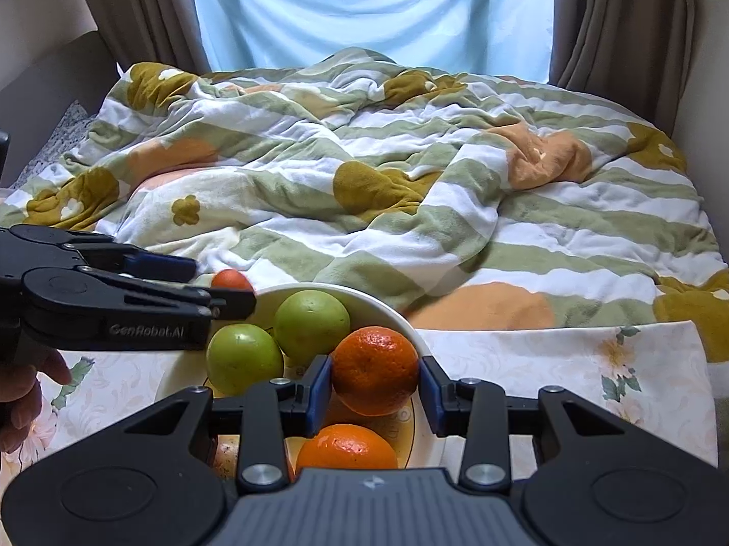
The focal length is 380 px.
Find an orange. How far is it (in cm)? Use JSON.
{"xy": [373, 362], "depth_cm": 12.6}
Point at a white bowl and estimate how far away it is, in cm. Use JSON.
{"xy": [365, 309], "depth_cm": 25.8}
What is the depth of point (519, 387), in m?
0.24
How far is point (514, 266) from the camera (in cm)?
53.0
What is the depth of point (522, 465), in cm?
19.3
